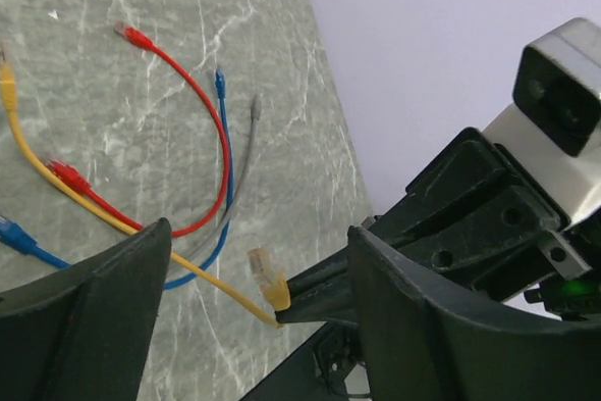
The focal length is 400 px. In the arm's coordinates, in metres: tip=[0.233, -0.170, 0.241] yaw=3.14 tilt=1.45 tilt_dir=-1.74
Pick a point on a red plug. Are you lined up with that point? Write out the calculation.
Red plug: at (67, 174)
Where the gripper would land if lowered straight down: (5, 302)
Error right in the picture ~ 0.012 m
Error up in the picture ~ 0.103 m
Picture right, in the arm's axes = (cos(yaw), sin(yaw)) = (cos(3.14), sin(3.14)) = (-1.000, 0.002)
Picture up, in the arm's axes = (-sin(yaw), cos(yaw)) = (-0.002, -1.000)
Move = error right * picture right + error up * picture up = 0.012 * (-1.000, 0.002) + 0.103 * (-0.002, -1.000) = (-0.012, -0.103) m
Goal = tip + move = (0.233, -0.170) + (-0.012, -0.103) = (0.221, -0.273) m
Distance to move = sqrt((-0.012)**2 + (-0.103)**2) = 0.104 m
Lined up (within 0.02 m)? 0.104 >= 0.02, so no
